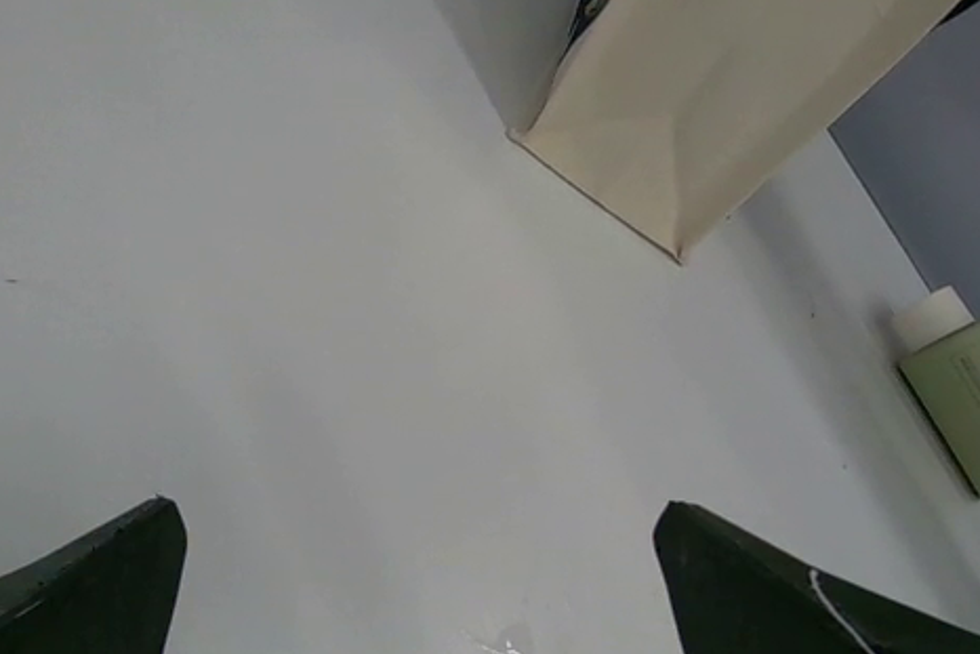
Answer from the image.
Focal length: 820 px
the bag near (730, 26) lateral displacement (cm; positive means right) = 16.4
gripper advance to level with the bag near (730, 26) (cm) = 38.3
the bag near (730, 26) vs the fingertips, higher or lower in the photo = higher
